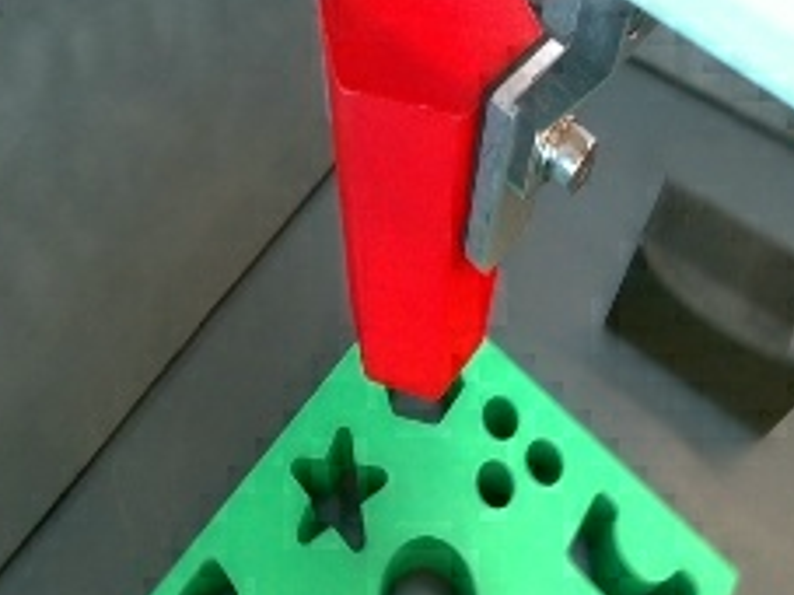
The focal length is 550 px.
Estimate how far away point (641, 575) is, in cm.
28.8
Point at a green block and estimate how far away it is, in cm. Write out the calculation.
Position in the image: (578, 589)
Edge pixels: (204, 530), (690, 530)
Size in pixels = 690 - 204 = 486 px
True size ≈ 26.7 cm
Depth = focal length · true size / size in pixels = 550 · 26.7 / 486 = 30.2 cm
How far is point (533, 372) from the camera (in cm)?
39.7
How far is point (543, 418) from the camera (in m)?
0.33
